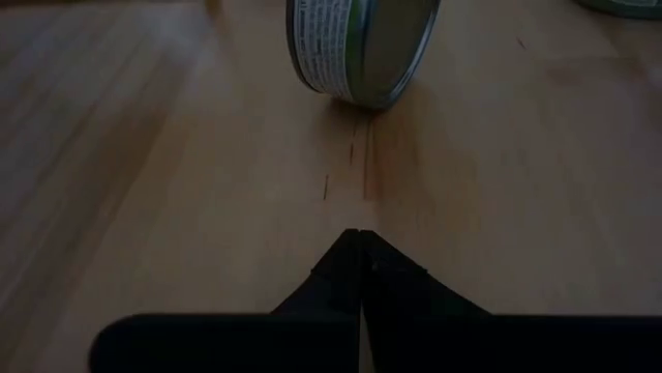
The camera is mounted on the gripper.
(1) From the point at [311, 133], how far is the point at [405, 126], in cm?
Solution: 4.5
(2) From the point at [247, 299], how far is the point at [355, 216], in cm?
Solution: 5.0
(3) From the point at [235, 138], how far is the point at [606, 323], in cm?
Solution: 15.4
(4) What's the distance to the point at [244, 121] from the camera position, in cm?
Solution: 17.0
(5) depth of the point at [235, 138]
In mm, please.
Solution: 163
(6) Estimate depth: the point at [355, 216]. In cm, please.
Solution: 13.1
